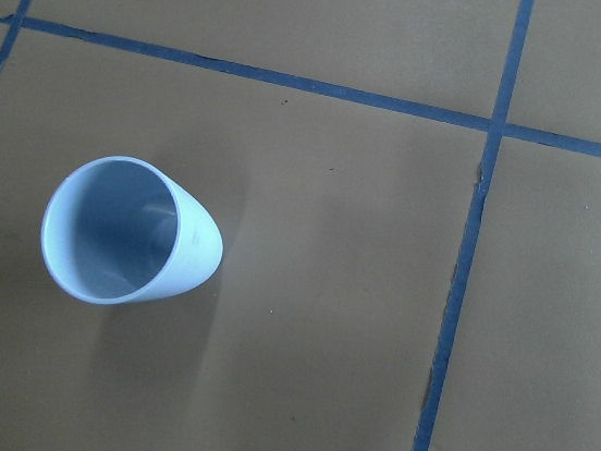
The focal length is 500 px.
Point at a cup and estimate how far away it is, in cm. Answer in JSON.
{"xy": [126, 238], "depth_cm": 34.5}
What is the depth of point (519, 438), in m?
0.33
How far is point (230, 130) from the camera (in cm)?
38.6
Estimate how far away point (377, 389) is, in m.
0.34
